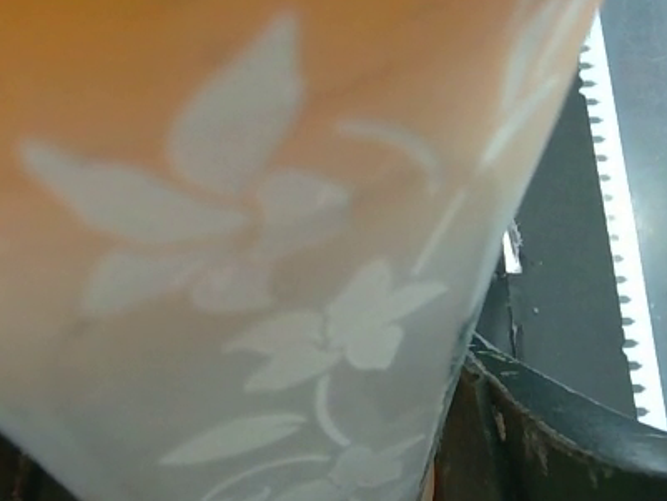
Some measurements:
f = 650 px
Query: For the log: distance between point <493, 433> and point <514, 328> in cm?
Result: About 25.5 centimeters
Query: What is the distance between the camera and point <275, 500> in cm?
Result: About 6.5 centimeters
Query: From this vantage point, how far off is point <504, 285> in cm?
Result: About 34.5 centimeters
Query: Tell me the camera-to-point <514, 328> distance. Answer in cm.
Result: About 34.0 centimeters
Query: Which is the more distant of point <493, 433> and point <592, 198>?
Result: Point <592, 198>
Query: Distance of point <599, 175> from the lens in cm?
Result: About 35.6 centimeters
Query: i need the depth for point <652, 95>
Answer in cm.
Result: About 36.6 centimeters
